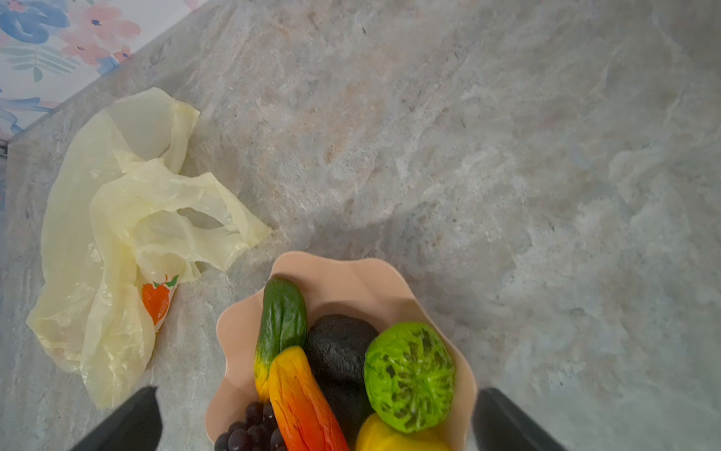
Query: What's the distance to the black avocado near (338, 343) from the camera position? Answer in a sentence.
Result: The black avocado near (338, 343) has a depth from the camera of 0.311 m.
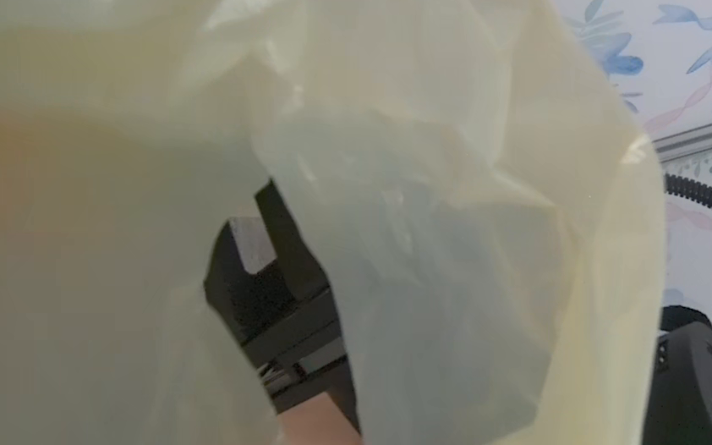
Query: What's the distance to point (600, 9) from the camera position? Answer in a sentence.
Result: Point (600, 9) has a depth from the camera of 0.588 m.
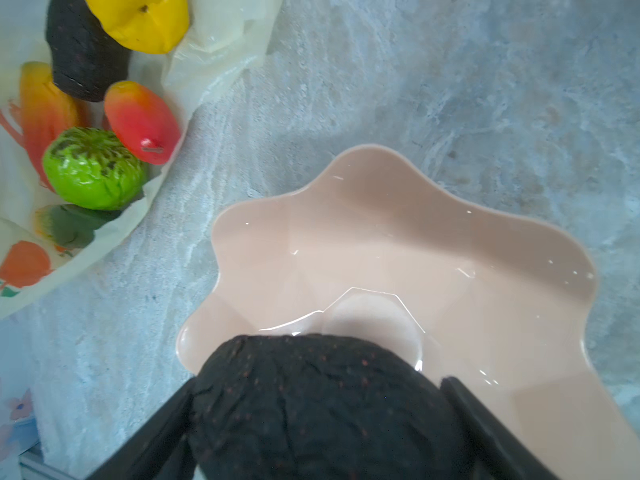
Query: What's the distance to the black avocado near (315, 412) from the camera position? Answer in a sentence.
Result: The black avocado near (315, 412) has a depth from the camera of 0.064 m.
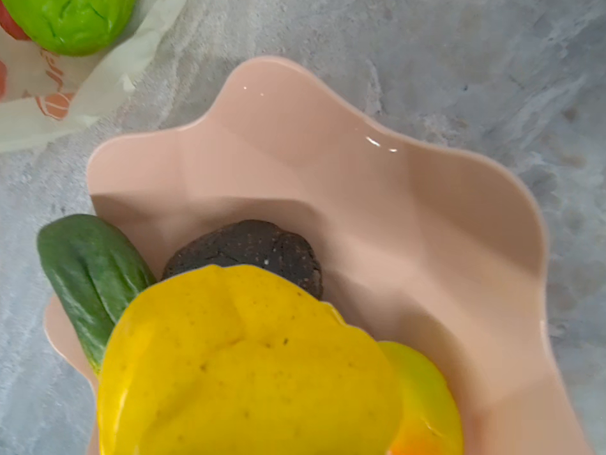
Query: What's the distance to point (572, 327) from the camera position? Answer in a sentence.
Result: Point (572, 327) has a depth from the camera of 0.196 m.
